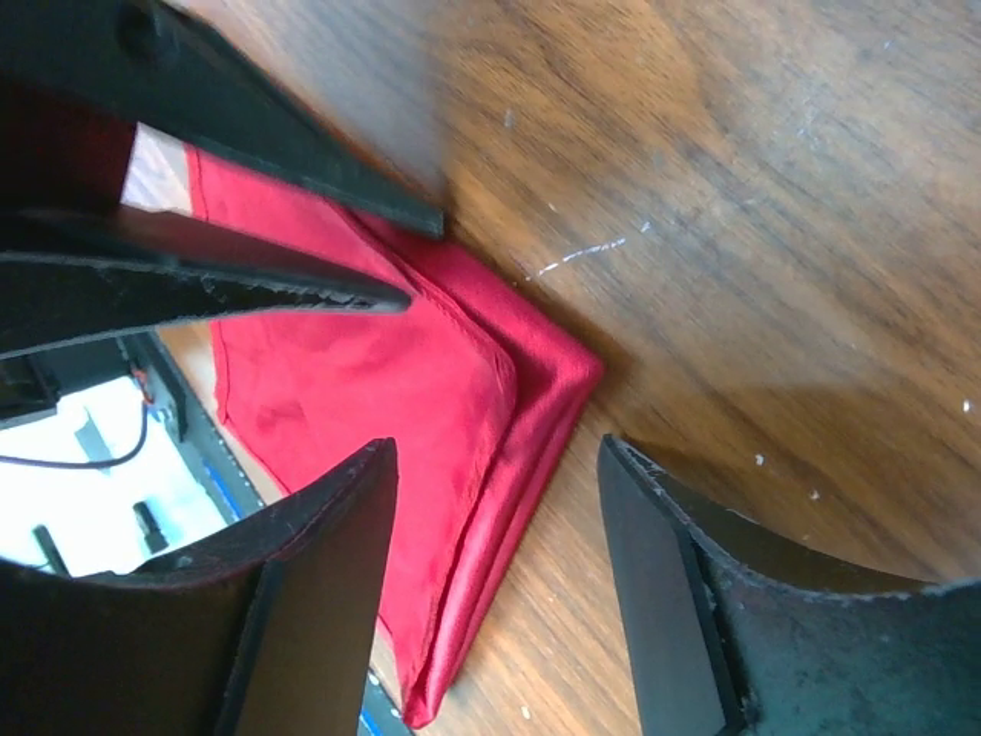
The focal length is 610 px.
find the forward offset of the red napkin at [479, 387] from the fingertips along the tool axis 26 millimetres
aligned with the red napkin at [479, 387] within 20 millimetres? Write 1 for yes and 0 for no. 1
